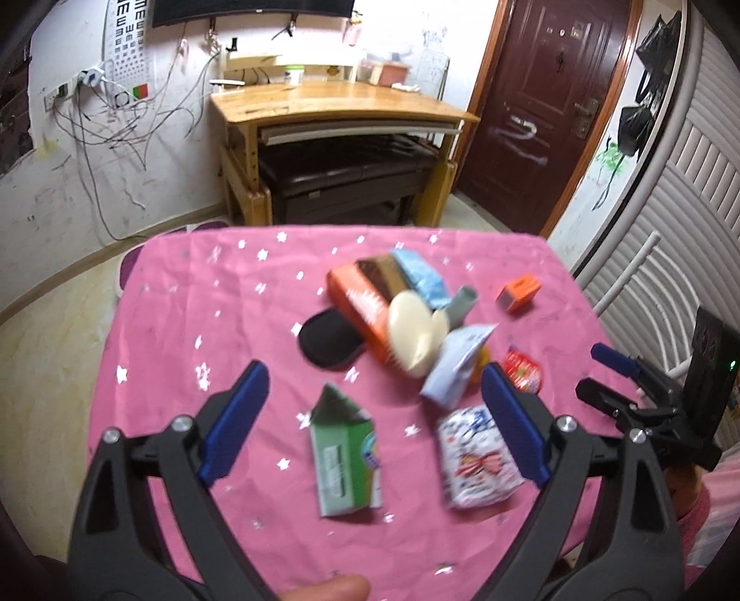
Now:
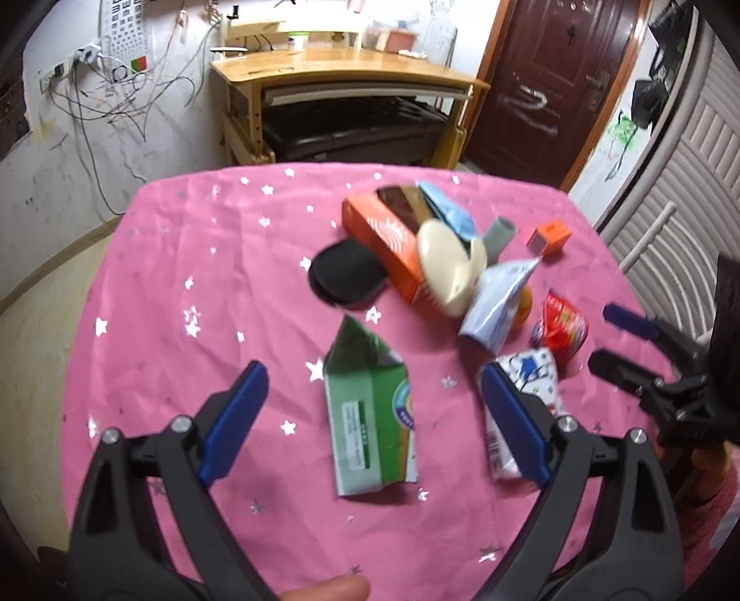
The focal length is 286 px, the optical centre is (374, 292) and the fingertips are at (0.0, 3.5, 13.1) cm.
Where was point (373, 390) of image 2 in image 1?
[348, 438]
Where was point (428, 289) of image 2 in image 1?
[395, 357]
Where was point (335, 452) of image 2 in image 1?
[319, 483]
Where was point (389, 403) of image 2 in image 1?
[358, 449]
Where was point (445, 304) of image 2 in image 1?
[409, 369]
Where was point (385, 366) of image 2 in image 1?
[356, 422]
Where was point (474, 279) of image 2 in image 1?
[437, 344]
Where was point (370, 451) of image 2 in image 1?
[345, 483]
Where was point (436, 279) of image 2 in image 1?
[401, 349]
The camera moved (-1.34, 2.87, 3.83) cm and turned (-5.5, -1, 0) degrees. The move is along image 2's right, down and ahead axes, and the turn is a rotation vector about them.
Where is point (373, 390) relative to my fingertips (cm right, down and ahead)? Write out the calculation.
In image 1: (348, 438)
Lens distortion: too large to triangulate
Depth by eye ≈ 12.9 cm
Right of the camera ≈ 0.0 cm
Down from the camera ≈ 4.6 cm
From the fingertips = (right, down, depth) - fingertips = (0.0, 4.6, 12.9) - (0.0, 3.5, 13.1) = (0.0, 1.1, -0.2) cm
Is that point where the fingertips would close? maybe
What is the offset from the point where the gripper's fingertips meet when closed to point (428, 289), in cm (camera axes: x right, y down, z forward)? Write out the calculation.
In image 1: (395, 357)
Lens distortion: small
Corrected for the turn = (395, 357) rotated by (5.5, 1, 0) degrees = (400, 329)
Shift in y = 329 - 289 = 40 px
Pixels from centre = 329 - 292 = 37 px
Depth = (focal length × move down - pixels from centre × move ahead) / shift = (286 × 2.87 - 37 × 3.83) / 40 = (820.82 - 141.71) / 40 = 679.11 / 40 = 17.0 cm
Right of the camera = (x - centre x) × depth / focal length = (428 - 374) × 17.0 / 286 = 3.2 cm
Down from the camera = (y - centre y) × depth / focal length = (289 - 292) × 17.0 / 286 = -0.2 cm
From the fingertips = (right, down, depth) - fingertips = (3.2, -0.2, 17.0) - (0.0, 3.5, 13.1) = (3.2, -3.7, 3.9) cm
Is that point where the fingertips would close? no
